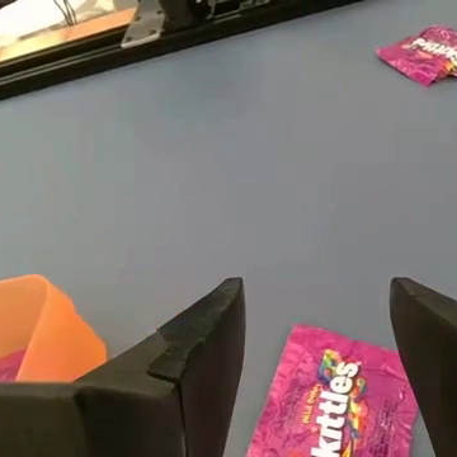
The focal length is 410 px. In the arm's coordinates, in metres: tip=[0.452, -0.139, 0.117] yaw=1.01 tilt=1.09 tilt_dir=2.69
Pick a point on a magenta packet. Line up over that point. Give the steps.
Magenta packet: at (340, 411)
Going straight down, the gripper lands at: (354, 431)
Gap right in the picture ≈ -0.006 m
Gap up in the picture ≈ 0.009 m
Picture right, in the arm's axes = (cos(yaw), sin(yaw)) = (cos(1.01), sin(1.01)) = (0.532, 0.847)
Picture up, in the arm's axes = (-sin(yaw), cos(yaw)) = (-0.847, 0.532)
Move = gap right × picture right + gap up × picture up = -0.006 × (0.532, 0.847) + 0.009 × (-0.847, 0.532) = (-0.011, 0.000) m
Goal = tip + move = (0.452, -0.139) + (-0.011, 0.000) = (0.441, -0.139) m
Distance to move = √((-0.011)² + 0.000²) = 0.011 m
Lined up already (within 0.02 m)? 0.011 < 0.02, so yes
